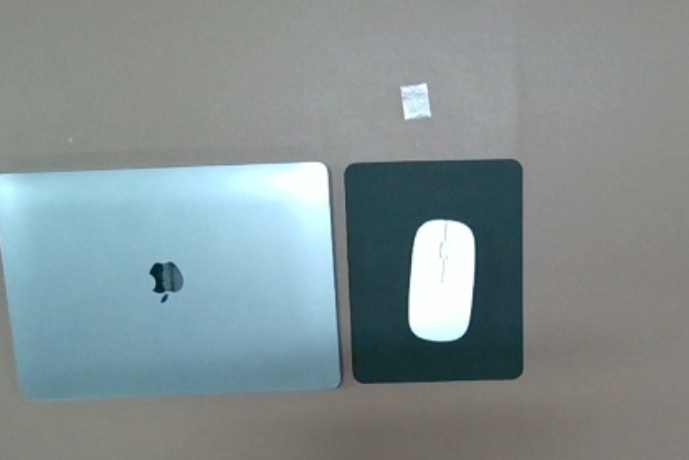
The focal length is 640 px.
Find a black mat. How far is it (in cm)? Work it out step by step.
Pixel: (491, 201)
Endpoints: (432, 160), (439, 380)
Size in pixels = √((439 − 432)² + (380 − 160)²) = 220 px
True size ≈ 20.5 cm
Depth = focal length × true size / size in pixels = 640 × 20.5 / 220 = 59.6 cm
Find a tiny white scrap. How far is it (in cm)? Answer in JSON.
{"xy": [415, 100], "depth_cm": 57.2}
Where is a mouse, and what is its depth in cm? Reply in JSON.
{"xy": [441, 280], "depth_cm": 59.6}
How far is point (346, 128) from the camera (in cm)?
57.5
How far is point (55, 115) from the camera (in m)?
0.568
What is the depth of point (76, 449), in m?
0.618
